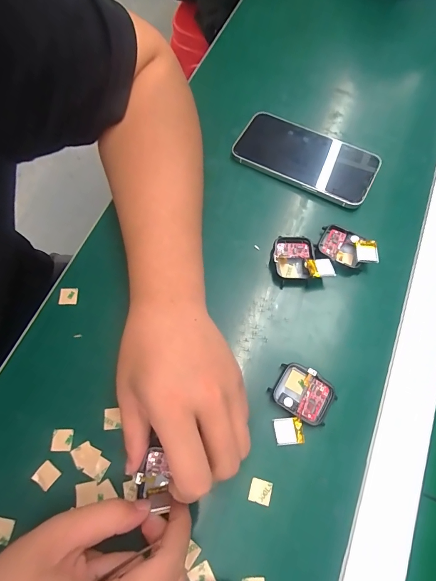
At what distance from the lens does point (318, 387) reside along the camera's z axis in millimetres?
264

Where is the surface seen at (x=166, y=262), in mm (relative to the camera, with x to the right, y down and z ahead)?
(-40, -21, 255)

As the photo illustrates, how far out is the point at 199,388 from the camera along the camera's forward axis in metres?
0.204

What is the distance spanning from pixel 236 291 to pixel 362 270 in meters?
0.115

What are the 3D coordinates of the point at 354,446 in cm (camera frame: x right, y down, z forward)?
(10.2, 11.8, 25.0)

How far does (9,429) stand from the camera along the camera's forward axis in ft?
0.852

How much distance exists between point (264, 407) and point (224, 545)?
0.097 m

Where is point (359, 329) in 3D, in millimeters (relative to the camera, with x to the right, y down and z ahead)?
(124, 34, 292)

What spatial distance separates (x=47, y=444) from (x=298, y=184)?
0.322 metres

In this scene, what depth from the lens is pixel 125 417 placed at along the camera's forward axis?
234 mm

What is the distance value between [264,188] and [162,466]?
270 mm

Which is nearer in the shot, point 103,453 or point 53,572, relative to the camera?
point 53,572

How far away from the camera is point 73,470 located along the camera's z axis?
0.250m

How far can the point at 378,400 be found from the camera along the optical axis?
0.263m

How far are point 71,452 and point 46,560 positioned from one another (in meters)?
0.083

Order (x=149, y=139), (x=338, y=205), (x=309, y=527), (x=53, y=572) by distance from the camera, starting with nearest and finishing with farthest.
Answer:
(x=53, y=572)
(x=309, y=527)
(x=149, y=139)
(x=338, y=205)

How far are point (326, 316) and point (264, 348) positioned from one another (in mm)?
65

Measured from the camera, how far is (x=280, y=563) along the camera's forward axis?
0.229 metres

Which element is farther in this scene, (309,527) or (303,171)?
(303,171)

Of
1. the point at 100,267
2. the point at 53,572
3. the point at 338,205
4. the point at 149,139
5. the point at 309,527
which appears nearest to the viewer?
the point at 53,572

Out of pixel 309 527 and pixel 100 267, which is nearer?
pixel 309 527

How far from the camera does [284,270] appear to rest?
31.1 centimetres

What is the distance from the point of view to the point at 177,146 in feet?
0.938
